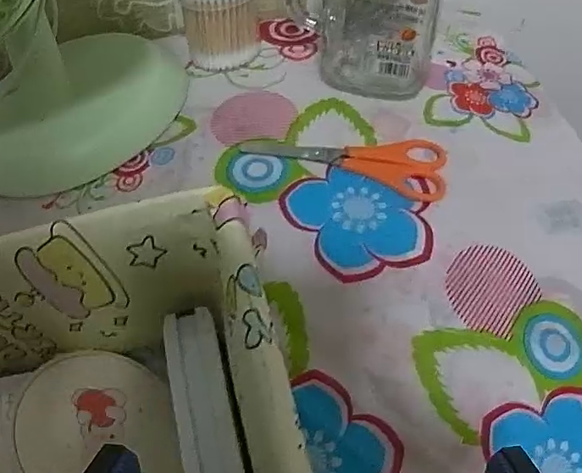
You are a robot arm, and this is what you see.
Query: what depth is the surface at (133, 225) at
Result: 16.8 cm
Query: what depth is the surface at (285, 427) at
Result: 12.0 cm
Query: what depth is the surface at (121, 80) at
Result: 34.4 cm
